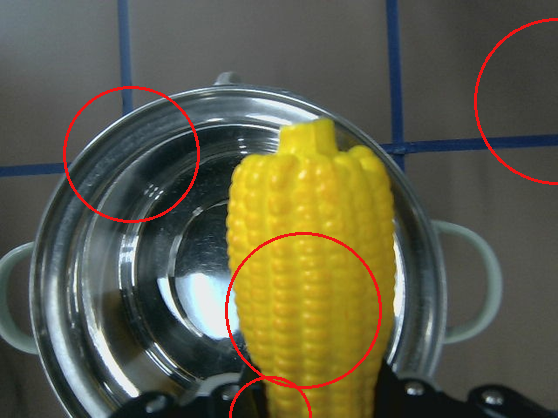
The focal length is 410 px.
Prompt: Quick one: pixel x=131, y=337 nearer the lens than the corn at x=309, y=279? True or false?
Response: False.

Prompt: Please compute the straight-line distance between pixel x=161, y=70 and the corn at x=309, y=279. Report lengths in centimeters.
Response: About 32.0 cm.

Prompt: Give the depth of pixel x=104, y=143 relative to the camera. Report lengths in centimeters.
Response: About 24.6 cm.

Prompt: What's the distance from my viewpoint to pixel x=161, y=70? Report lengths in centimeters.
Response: About 37.2 cm.

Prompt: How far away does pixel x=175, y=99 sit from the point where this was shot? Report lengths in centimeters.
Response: About 24.2 cm.

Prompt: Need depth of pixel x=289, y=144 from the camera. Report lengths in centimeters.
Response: About 12.6 cm.

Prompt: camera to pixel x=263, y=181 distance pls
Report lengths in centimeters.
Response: About 11.8 cm.

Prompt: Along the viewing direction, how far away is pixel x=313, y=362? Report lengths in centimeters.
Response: About 11.5 cm.

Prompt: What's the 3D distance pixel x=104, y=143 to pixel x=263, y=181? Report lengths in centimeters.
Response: About 16.6 cm.

